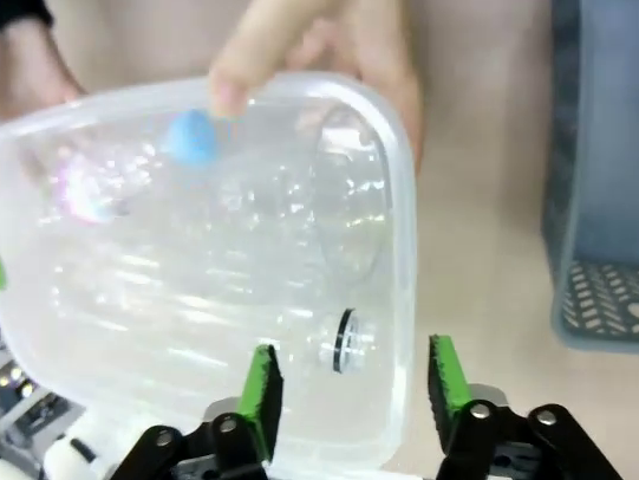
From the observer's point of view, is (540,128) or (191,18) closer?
(540,128)

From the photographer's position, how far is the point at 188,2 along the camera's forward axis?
13.36 inches

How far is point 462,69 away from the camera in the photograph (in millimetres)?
294

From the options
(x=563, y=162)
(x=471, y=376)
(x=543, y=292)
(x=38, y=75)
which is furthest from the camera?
(x=471, y=376)

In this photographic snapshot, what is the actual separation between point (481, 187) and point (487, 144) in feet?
0.113

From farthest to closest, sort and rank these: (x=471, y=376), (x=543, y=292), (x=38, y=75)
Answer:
(x=471, y=376), (x=543, y=292), (x=38, y=75)

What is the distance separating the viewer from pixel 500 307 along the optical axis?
350 millimetres

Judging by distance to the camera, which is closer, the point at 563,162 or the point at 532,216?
the point at 563,162

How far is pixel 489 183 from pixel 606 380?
0.231 m

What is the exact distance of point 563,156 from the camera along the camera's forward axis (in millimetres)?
224

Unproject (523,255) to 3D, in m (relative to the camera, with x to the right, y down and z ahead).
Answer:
(0.169, 0.012, 0.328)

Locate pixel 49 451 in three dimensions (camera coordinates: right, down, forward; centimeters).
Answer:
(-50.4, 37.5, 60.8)

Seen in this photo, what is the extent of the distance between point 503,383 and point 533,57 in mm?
294

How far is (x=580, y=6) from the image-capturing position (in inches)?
6.32

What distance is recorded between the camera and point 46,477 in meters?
0.575

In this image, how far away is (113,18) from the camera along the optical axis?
0.367 m

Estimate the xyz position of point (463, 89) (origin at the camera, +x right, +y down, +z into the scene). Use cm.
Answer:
(10.7, -11.5, 29.9)

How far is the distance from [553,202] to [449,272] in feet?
0.390

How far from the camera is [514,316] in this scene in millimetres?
347

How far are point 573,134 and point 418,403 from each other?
1.032 ft

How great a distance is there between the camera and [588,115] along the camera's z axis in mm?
172

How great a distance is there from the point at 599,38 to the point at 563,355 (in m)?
0.278

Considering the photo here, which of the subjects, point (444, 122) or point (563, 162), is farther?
point (444, 122)
